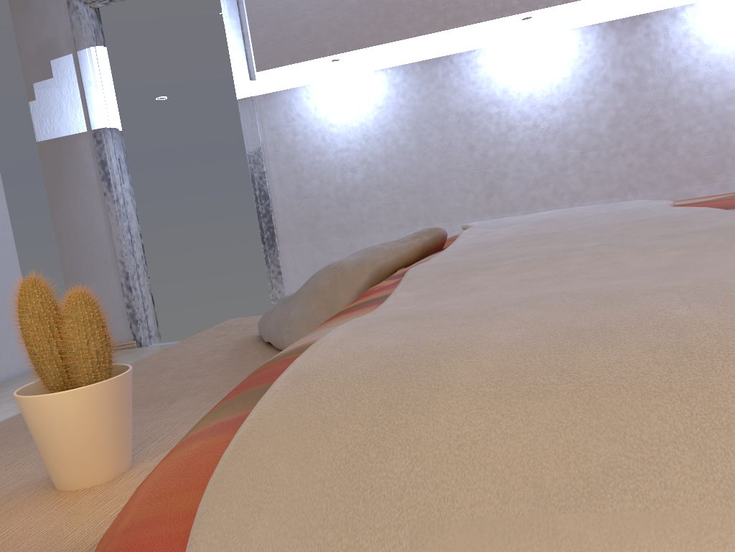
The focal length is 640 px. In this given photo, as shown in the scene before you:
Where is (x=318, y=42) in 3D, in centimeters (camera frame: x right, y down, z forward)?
(-24, -115, 312)

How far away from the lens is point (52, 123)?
3.78 metres

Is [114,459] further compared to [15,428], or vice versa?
[15,428]

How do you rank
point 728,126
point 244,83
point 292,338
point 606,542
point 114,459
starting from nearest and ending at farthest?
point 606,542 → point 114,459 → point 292,338 → point 728,126 → point 244,83

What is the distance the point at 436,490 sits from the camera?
306mm

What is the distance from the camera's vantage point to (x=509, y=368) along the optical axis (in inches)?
14.1

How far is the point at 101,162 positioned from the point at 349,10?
1727mm

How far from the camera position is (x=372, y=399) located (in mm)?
362

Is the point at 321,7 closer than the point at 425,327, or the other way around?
the point at 425,327

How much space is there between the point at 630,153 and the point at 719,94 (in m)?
0.45

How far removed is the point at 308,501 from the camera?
1.05ft

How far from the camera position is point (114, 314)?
12.7 feet

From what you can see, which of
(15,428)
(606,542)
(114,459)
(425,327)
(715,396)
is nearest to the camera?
(606,542)

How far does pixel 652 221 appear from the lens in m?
1.05

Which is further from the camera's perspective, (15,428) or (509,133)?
(509,133)

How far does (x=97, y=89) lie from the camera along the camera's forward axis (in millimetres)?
3678

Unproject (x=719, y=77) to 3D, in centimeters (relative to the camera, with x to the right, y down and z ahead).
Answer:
(162, -91, 293)

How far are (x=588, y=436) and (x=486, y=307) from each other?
188 millimetres

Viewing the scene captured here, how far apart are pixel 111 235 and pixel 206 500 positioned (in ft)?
12.3

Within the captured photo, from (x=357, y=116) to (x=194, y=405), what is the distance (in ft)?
8.13

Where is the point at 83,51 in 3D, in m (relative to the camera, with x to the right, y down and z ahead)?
(-1.63, -1.29, 3.66)

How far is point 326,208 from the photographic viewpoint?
3.46 meters

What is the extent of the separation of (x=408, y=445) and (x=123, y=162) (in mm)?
3848
